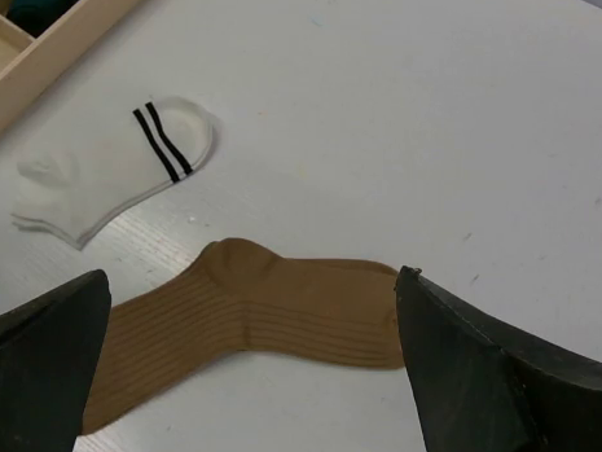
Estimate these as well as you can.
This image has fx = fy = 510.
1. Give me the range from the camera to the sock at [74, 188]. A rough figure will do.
About 0.45m from the camera.
